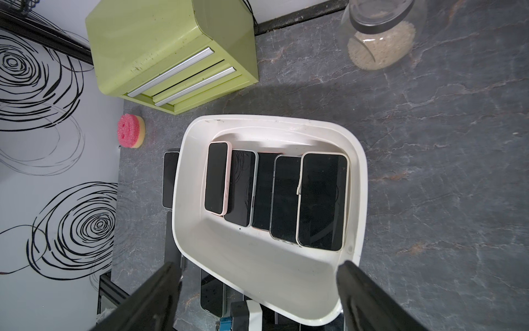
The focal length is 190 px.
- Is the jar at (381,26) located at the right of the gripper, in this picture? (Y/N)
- Y
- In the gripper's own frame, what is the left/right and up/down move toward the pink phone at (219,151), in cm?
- 9.2 centimeters to the left and 7.1 centimeters down
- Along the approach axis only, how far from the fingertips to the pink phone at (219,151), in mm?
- About 318 millimeters
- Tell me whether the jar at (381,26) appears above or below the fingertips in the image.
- Above
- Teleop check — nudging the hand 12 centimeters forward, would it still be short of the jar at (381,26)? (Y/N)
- Y
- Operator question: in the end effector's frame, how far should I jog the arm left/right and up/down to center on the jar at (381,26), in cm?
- 14.1 centimeters to the right and 12.6 centimeters up
